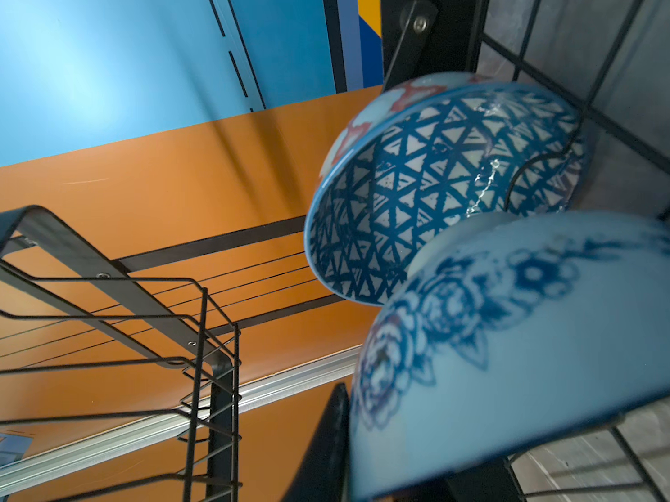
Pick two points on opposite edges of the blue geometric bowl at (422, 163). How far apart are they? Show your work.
Physical span ≈ 9.6 cm
Edge pixels: (304, 240), (565, 103)
Span in pixels = √((565 − 304)² + (240 − 103)²) = 295 px
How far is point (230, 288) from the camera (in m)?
0.435
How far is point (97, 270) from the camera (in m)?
0.166
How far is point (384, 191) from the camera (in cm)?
16.7
